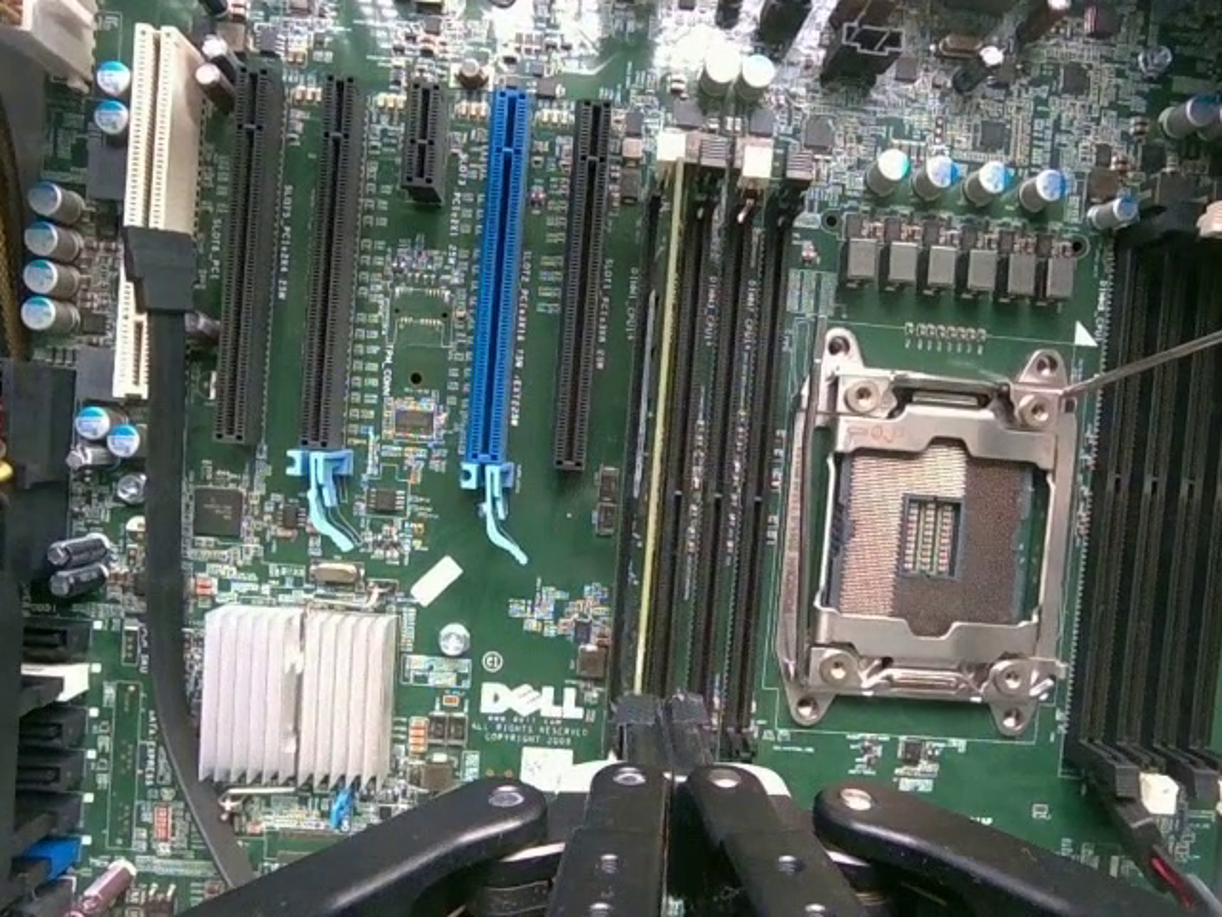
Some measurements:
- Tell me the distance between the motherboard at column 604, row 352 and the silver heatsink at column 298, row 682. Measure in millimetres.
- approx. 112 millimetres
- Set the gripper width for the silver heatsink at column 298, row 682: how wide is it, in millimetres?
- approx. 45 millimetres
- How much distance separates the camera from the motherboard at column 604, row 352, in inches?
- approx. 7.6 inches
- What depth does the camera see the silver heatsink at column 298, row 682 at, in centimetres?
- approx. 18.5 centimetres
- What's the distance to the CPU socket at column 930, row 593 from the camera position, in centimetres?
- approx. 19.6 centimetres
